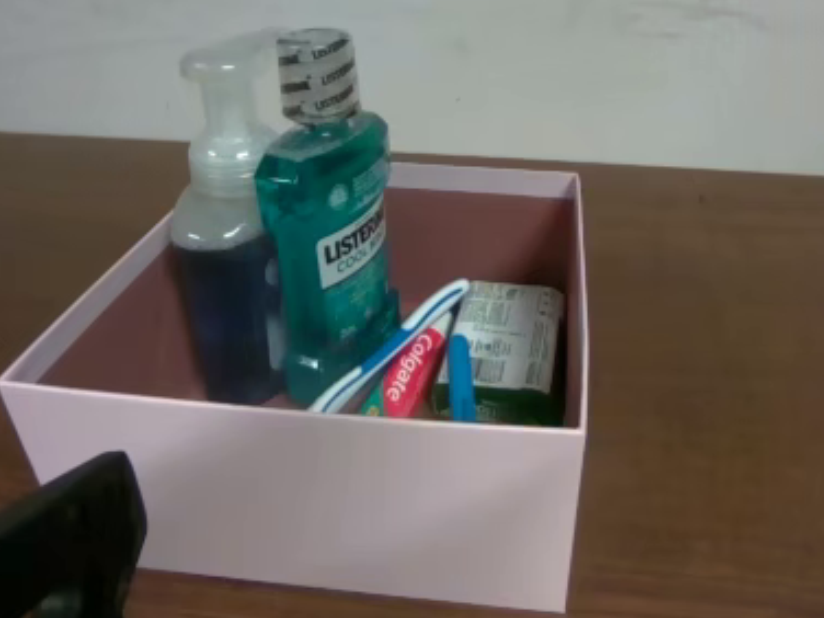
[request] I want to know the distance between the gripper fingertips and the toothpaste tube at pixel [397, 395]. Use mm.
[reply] Measured from the fingertips, the toothpaste tube at pixel [397, 395] is 246 mm away.
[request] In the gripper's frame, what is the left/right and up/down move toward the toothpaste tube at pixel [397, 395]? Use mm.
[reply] Aligning the claw with the toothpaste tube at pixel [397, 395] in the tool frame takes 41 mm to the left and 138 mm down.
